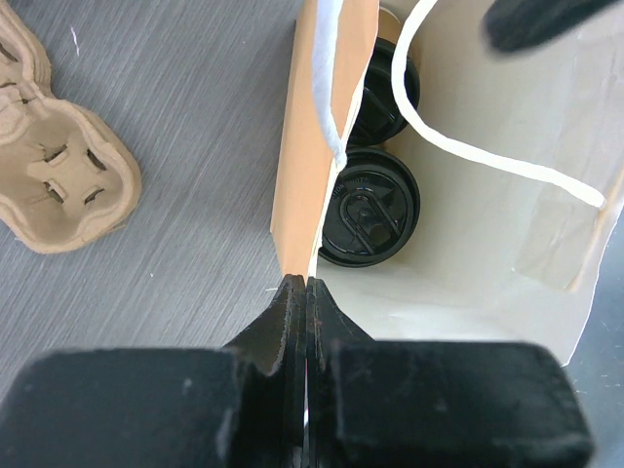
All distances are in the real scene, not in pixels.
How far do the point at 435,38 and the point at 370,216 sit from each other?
15.0 centimetres

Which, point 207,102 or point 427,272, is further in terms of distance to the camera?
point 207,102

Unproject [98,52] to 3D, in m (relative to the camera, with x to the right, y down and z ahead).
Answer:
(-0.190, -0.164, 0.337)

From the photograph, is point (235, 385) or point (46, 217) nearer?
point (235, 385)

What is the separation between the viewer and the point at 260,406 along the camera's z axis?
0.048m

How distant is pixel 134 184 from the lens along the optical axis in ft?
0.982

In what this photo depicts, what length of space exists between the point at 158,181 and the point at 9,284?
0.168 metres

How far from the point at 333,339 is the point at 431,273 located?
21.6 centimetres

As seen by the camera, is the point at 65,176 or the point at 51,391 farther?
the point at 65,176

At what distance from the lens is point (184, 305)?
38.7 centimetres

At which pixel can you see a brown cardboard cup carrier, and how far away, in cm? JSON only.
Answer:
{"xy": [54, 166], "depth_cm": 32.2}

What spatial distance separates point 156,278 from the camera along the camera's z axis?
0.377 m

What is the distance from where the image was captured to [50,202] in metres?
0.317

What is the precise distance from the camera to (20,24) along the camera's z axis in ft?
0.915

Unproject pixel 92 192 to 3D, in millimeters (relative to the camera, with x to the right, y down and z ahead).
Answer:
(-191, -38, 328)

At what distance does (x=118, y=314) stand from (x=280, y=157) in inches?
8.74

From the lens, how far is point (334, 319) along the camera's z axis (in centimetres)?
9.8

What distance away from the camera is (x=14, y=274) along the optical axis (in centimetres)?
35.3
